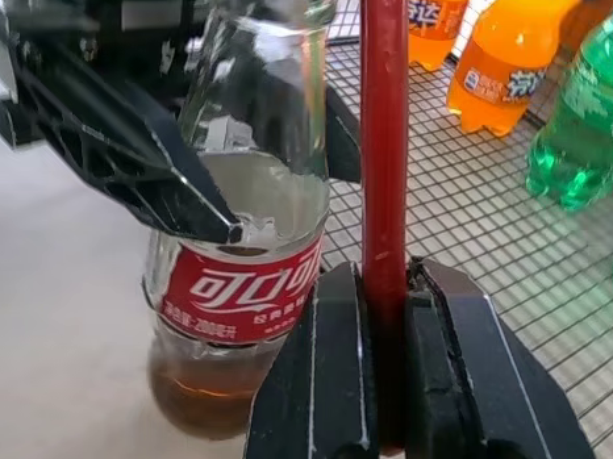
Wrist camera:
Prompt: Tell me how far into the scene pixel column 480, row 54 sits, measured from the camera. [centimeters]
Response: 36.4 centimeters

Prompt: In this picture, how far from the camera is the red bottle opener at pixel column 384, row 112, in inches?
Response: 3.0 inches

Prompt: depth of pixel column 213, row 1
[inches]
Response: 4.7 inches

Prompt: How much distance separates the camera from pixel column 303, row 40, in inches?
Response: 4.9 inches

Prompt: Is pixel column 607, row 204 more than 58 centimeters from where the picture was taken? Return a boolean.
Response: false

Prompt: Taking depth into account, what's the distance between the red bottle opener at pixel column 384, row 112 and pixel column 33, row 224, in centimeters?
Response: 24.8 centimeters

